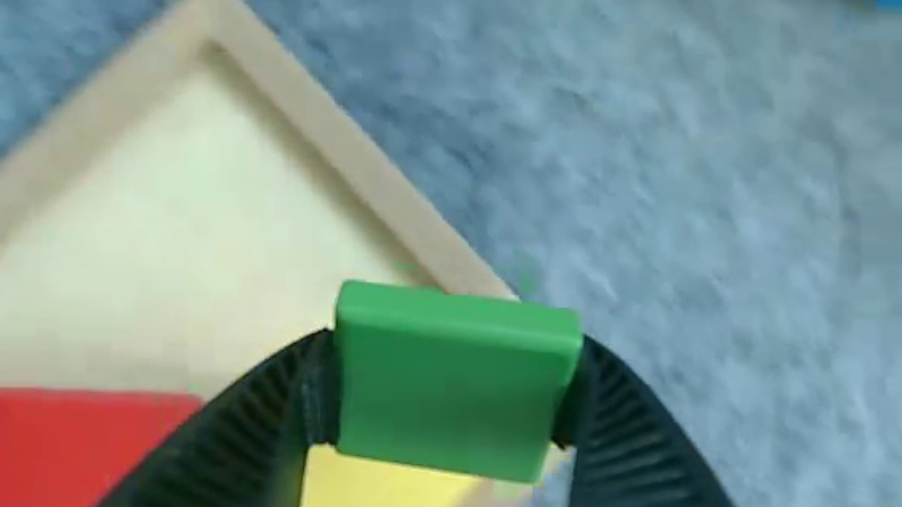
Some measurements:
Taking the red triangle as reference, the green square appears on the right side in the photo.
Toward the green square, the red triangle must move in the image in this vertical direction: up.
